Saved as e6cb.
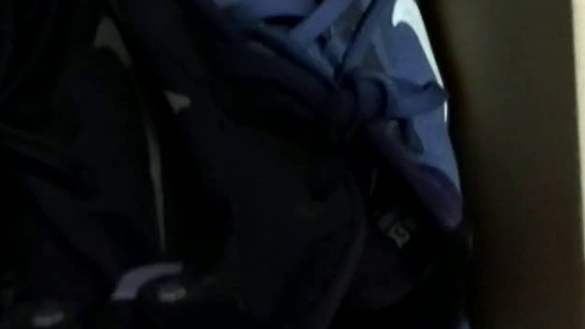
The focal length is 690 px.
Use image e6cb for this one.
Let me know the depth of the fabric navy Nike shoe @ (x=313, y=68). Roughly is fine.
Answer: 7 inches
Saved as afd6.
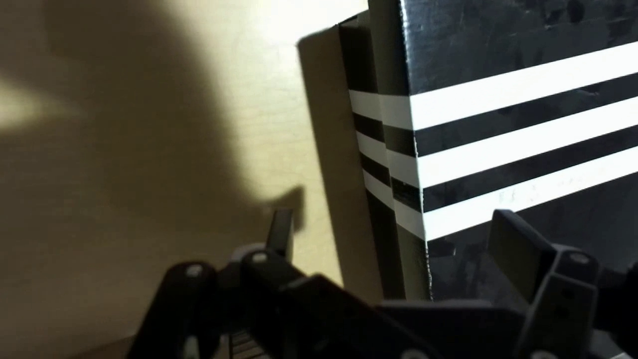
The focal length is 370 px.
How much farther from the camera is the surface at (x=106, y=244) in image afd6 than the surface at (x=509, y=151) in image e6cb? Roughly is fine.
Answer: 3 inches
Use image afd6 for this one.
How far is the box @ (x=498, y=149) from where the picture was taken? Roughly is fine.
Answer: 9 inches
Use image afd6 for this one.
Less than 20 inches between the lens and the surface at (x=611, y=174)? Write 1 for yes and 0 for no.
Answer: 1
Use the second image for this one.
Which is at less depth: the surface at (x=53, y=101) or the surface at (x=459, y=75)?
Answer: The surface at (x=459, y=75)
